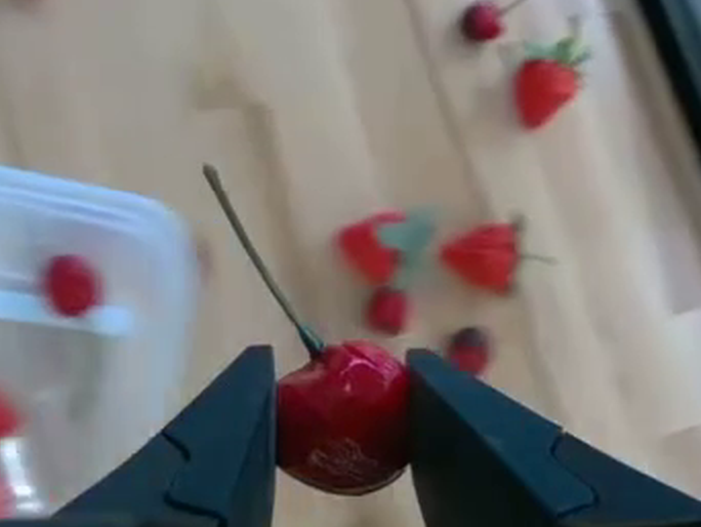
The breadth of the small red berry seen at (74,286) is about 0.9 inches.
